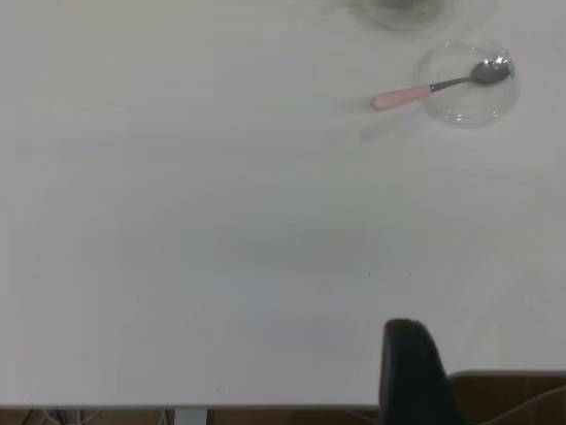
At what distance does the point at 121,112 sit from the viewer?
1.815 ft

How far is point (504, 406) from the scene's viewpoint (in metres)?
1.334

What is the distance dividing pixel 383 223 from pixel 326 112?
11.5 cm

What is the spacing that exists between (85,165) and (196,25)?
172mm

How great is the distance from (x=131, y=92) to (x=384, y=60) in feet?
0.746

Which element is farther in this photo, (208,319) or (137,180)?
(137,180)

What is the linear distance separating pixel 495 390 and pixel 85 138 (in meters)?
1.109

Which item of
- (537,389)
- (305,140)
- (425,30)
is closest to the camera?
(305,140)

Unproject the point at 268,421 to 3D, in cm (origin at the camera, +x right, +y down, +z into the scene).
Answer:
(-3.0, 43.1, 130.2)

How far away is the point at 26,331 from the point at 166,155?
176mm

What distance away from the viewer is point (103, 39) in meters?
0.589

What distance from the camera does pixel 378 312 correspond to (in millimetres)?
470

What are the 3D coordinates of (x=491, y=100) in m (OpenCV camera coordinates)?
(0.179, -0.097, 0.548)

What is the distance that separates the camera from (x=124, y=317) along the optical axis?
0.474 metres

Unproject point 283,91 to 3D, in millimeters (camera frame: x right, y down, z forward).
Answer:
(0, -107, 560)

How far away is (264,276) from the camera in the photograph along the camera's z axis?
0.484 m

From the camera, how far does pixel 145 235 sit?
1.647 ft

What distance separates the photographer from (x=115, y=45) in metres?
0.586

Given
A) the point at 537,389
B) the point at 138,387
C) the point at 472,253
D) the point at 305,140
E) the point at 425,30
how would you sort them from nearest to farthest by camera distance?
1. the point at 138,387
2. the point at 472,253
3. the point at 305,140
4. the point at 425,30
5. the point at 537,389

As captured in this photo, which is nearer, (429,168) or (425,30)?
(429,168)

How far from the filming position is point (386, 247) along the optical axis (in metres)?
0.492

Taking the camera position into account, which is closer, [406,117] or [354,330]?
[354,330]

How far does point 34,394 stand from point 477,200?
0.364 metres
